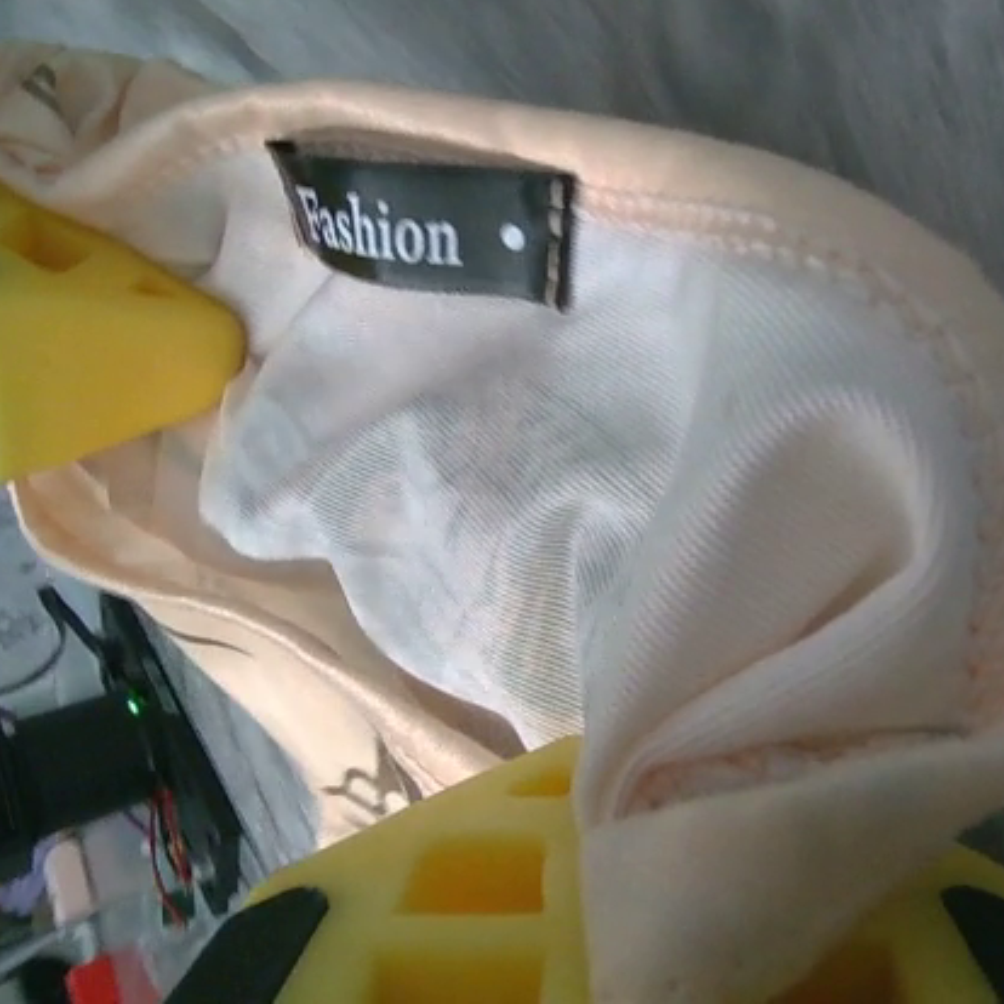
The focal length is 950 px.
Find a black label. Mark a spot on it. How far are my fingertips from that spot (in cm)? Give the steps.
Where the fingertips would meet: at (632, 781), depth ≈ 9.3 cm
Black label: at (476, 229), depth ≈ 11.0 cm
Ahead = object depth - fingertip depth = 11.0 - 9.3 = 1.7 cm
Right of the fingertips ≈ -1.8 cm
Down from the fingertips ≈ -5.8 cm
Total distance = sqrt(ahead^2 + right^2 + down^2) = sqrt(1.7^2 + (-1.8)^2 + (-5.8)^2) = 6.3 cm
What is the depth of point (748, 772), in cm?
6.9
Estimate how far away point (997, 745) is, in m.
0.067
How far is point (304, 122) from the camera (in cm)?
12.2
